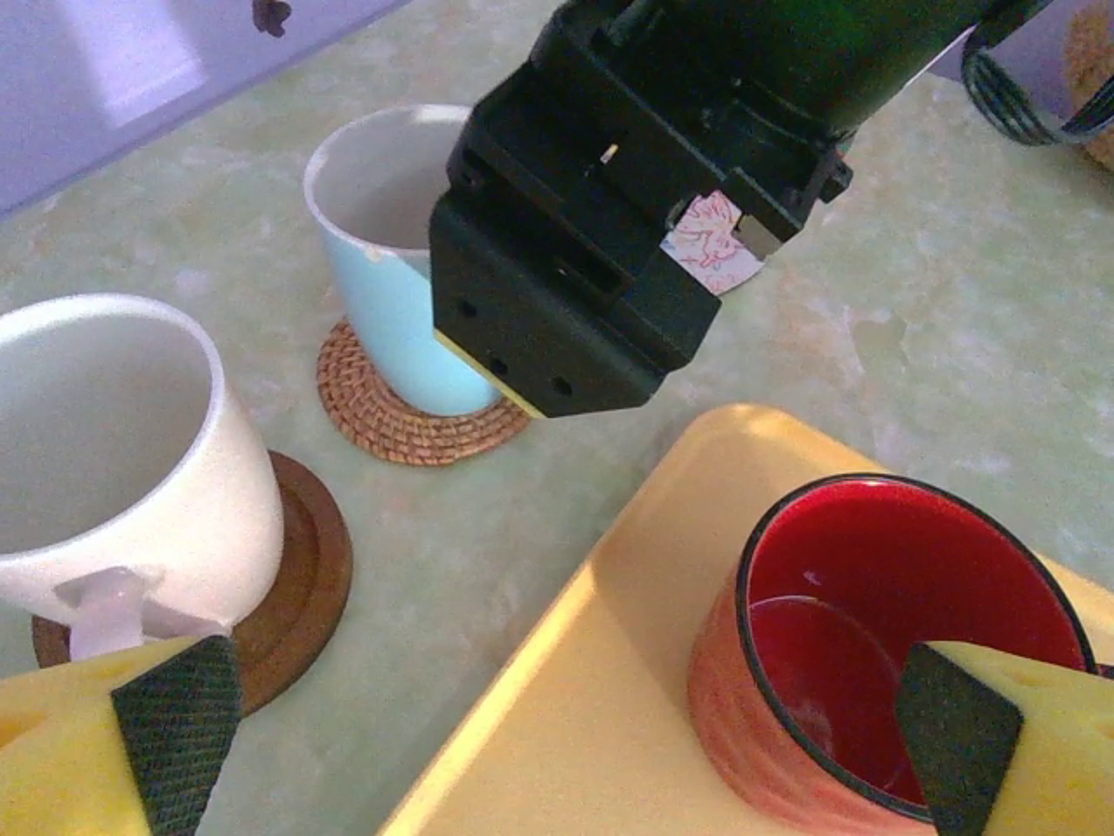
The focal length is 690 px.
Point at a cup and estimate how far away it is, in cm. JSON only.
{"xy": [376, 178], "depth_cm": 25.7}
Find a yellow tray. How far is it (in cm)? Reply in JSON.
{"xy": [578, 744], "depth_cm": 22.9}
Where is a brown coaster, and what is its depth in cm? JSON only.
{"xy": [392, 431], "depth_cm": 29.6}
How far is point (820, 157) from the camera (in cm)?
13.7
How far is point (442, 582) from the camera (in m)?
0.263
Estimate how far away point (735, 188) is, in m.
0.129
